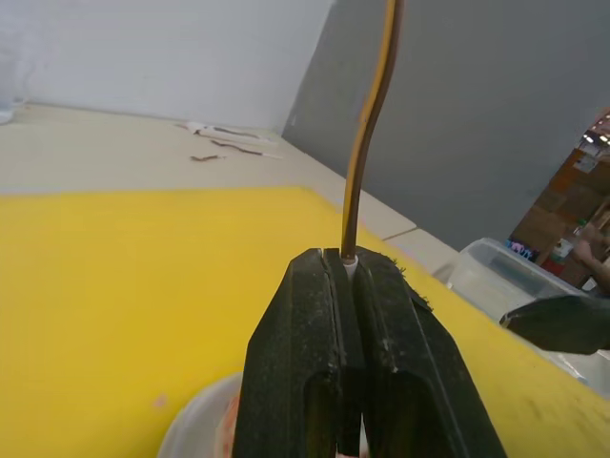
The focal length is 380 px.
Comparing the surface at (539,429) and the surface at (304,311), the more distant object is the surface at (539,429).
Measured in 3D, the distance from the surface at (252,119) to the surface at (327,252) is 75 cm.
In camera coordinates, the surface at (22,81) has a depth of 44 cm.
